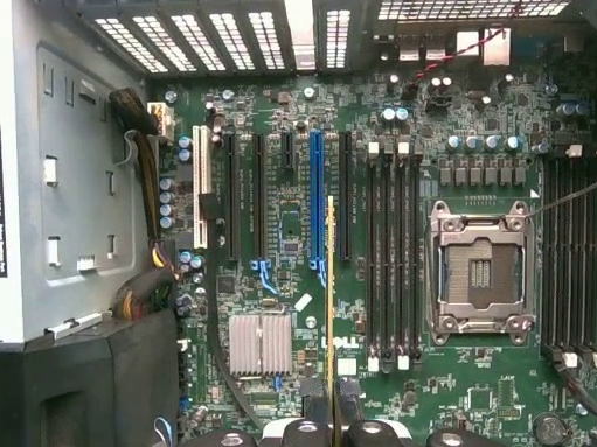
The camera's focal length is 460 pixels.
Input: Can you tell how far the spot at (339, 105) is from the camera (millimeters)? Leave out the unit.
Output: 334
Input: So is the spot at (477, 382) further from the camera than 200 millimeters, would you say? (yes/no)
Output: Yes.
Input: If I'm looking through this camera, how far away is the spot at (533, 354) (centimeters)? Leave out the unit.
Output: 32.2
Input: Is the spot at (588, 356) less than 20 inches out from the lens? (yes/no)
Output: Yes.
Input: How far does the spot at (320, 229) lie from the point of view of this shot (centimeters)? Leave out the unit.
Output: 32.7
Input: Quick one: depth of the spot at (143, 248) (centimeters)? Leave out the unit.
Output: 32.7
